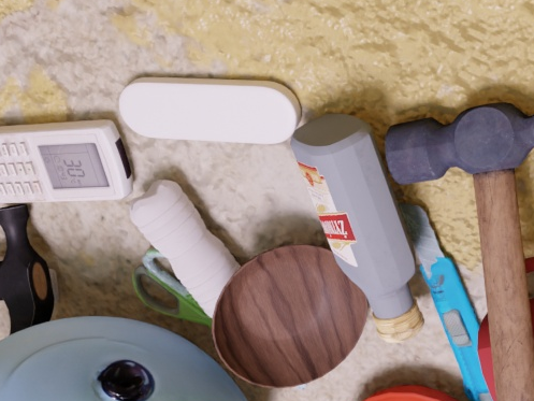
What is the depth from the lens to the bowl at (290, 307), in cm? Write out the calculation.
Edge pixels: (212, 316), (368, 316)
Actual size across the line of sight ≈ 11.7 cm
Size in pixels = 368 − 212 = 156 px
Focal length ≈ 990 px
Depth = focal length × actual size ÷ size in pixels = 990 × 11.7 ÷ 156 = 74.2 cm
